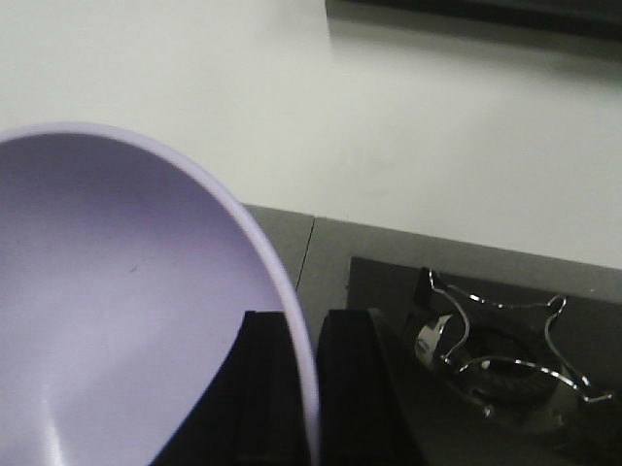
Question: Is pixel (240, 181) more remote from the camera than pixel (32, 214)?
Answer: yes

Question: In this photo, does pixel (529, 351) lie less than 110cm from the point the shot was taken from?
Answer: yes

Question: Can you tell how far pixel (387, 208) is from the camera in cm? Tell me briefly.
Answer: Approximately 71.9cm.

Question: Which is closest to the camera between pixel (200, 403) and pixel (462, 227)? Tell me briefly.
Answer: The nearer one is pixel (200, 403).

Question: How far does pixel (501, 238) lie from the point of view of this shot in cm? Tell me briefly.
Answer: I'd say 71.7cm.

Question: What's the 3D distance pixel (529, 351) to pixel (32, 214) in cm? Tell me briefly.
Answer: 44.6cm or so.

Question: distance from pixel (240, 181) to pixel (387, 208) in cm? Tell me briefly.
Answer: The distance is about 22.4cm.

